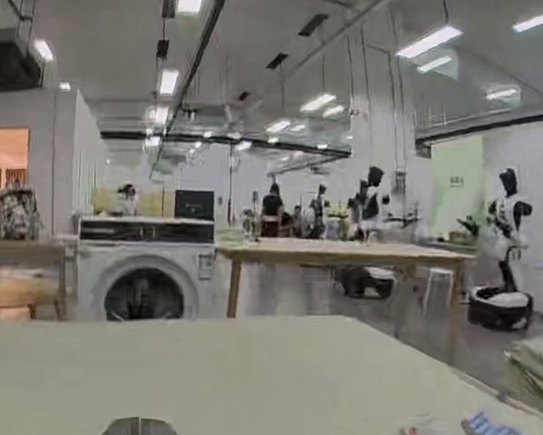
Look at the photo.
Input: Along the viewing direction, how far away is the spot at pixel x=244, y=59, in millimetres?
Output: The depth is 9276 millimetres.
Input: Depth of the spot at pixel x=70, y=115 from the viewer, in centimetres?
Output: It's about 571.0 centimetres away.
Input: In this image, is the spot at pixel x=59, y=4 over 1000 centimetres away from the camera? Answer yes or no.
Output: no
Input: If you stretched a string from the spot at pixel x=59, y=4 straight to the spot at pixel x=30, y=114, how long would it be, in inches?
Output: Estimated: 102.4 inches.
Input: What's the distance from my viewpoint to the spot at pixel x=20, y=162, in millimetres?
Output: Close to 5602 millimetres.
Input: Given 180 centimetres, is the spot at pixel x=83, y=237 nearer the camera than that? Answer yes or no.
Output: yes
